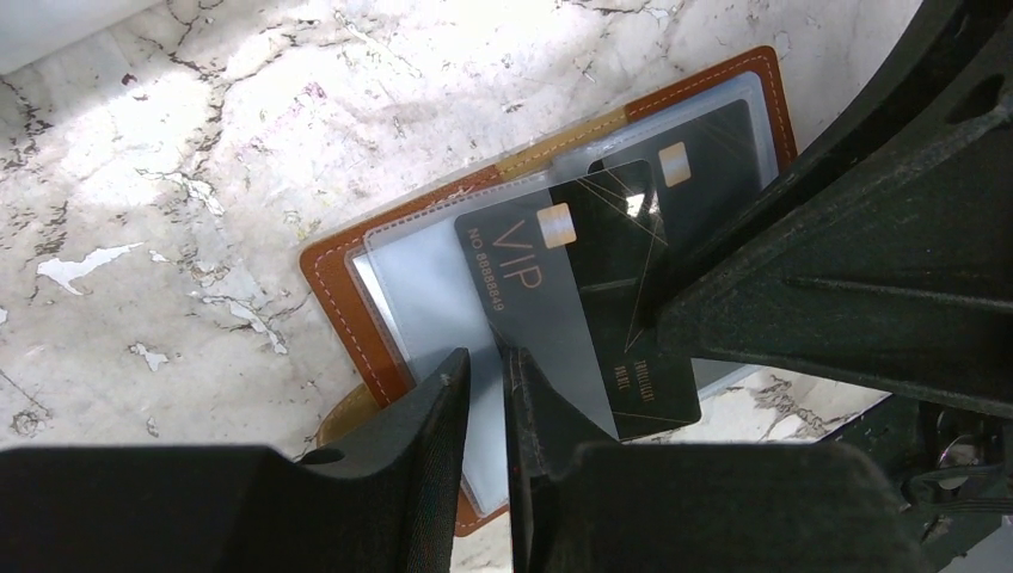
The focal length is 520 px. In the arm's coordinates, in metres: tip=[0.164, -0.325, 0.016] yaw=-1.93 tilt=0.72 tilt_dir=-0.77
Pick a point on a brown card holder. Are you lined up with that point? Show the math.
Brown card holder: at (325, 262)
Spot straight below the gripper: (484, 355)
Error right in the image: about -0.042 m
Error up in the image: about 0.029 m
Image right, in the arm's axes = (cos(yaw), sin(yaw)) = (cos(-1.93), sin(-1.93)) = (-0.352, -0.936)
Image up, in the arm's axes = (-sin(yaw), cos(yaw)) = (0.936, -0.352)
Move = error right * image right + error up * image up = -0.042 * (-0.352, -0.936) + 0.029 * (0.936, -0.352) = (0.042, 0.029) m
New position = tip + move = (0.164, -0.325) + (0.042, 0.029) = (0.206, -0.296) m
Length of the move = sqrt(0.042^2 + 0.029^2) = 0.051 m
Lined up (within 0.02 m)? 0.051 >= 0.02, so no
